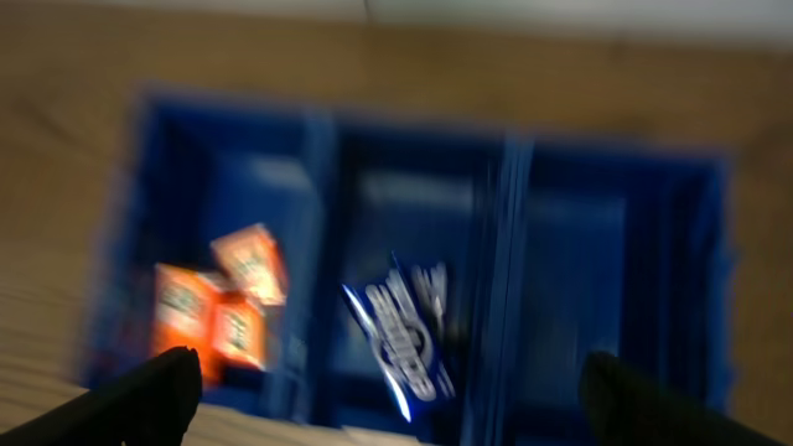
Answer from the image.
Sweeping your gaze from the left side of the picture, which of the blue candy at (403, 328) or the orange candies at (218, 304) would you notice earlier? the orange candies
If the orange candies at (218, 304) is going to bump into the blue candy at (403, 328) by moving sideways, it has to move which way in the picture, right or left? right
